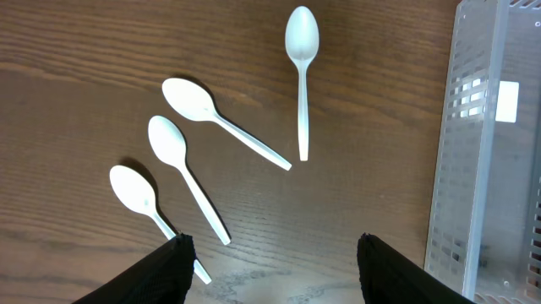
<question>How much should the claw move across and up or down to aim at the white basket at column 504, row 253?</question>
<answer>Right 10.2 inches; down 6.4 inches.</answer>
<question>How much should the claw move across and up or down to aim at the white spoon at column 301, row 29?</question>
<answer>Right 1.2 inches; up 2.4 inches.</answer>
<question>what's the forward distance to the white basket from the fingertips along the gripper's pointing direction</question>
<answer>Approx. 6.0 inches.</answer>
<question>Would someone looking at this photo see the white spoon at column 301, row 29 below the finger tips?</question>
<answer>No.</answer>
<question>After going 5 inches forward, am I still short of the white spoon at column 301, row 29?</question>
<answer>Yes.</answer>
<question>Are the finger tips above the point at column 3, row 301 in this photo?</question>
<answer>Yes.</answer>
